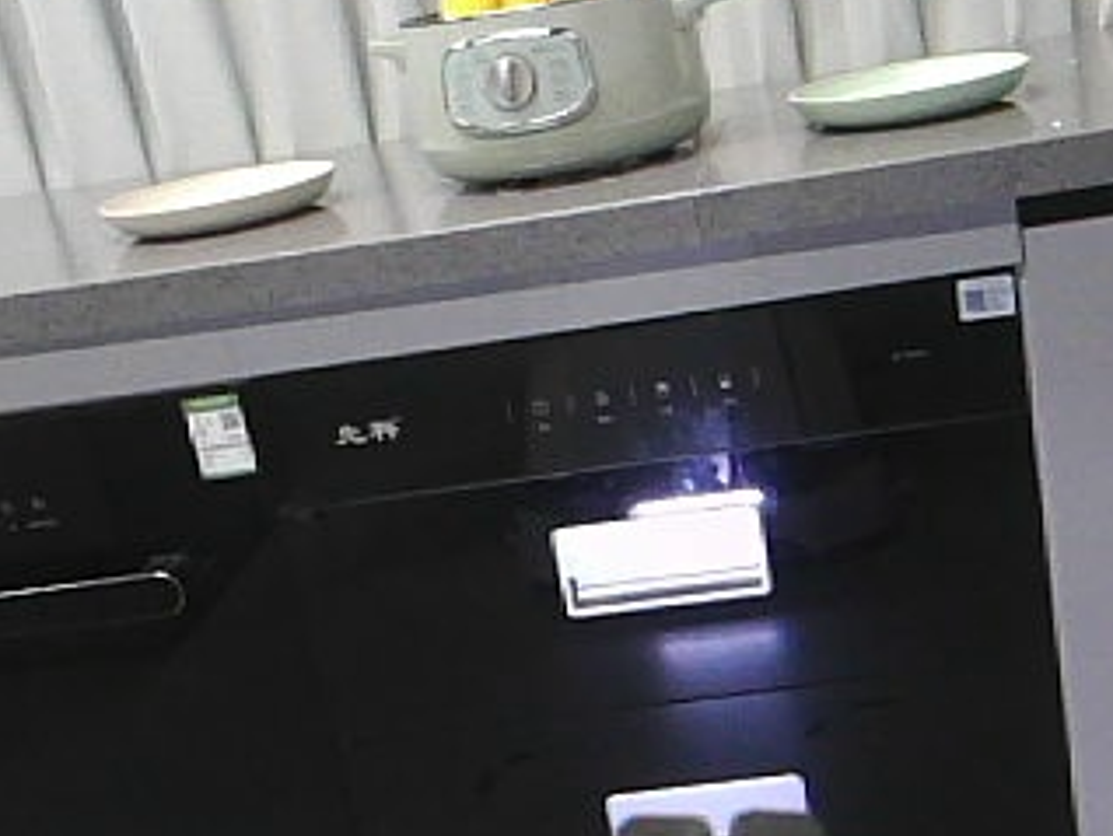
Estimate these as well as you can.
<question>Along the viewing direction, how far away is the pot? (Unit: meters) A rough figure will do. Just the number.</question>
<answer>1.3</answer>
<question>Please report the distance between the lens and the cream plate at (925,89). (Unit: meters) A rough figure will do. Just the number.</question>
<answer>1.3</answer>
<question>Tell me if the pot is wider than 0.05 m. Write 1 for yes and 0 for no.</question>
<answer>1</answer>
